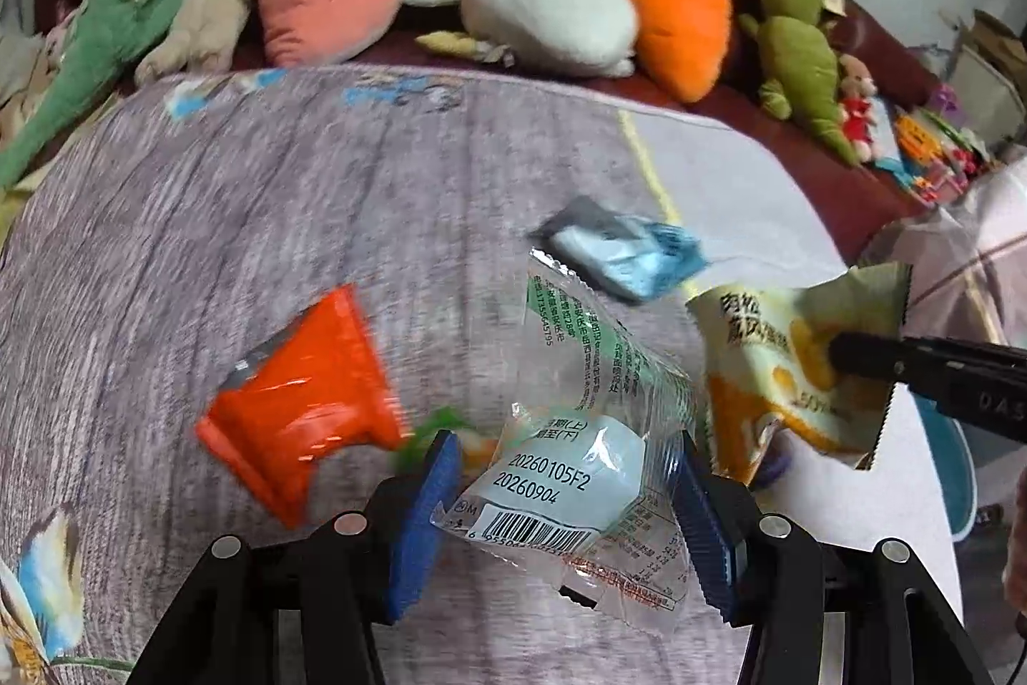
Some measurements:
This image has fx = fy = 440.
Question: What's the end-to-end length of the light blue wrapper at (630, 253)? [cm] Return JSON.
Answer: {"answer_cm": 10.6}

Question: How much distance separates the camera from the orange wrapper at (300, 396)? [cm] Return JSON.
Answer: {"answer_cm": 15.7}

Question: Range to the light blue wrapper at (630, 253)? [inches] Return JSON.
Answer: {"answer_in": 10.9}

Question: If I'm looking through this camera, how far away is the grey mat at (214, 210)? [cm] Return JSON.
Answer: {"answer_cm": 24.1}

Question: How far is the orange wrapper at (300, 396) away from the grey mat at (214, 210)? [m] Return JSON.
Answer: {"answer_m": 0.206}

